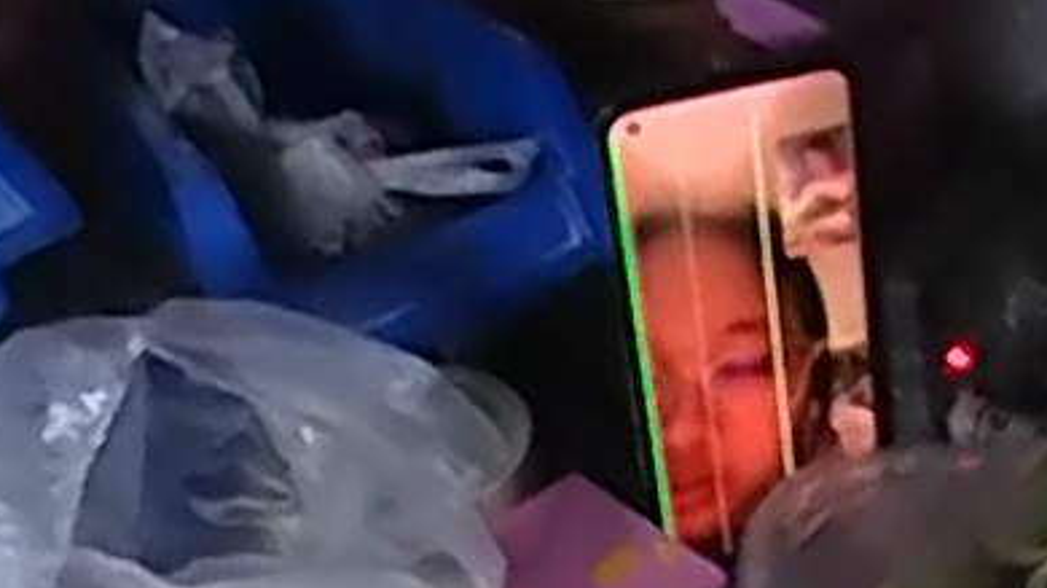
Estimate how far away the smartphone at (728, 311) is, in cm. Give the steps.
Edge pixels: (666, 99), (728, 554)
True size across the line of sight ≈ 13.3 cm
Size in pixels = √((728 - 666)² + (554 - 99)²) = 459 px
Focal length ≈ 1950 px
Depth = focal length · true size / size in pixels = 1950 · 13.3 / 459 = 56.5 cm
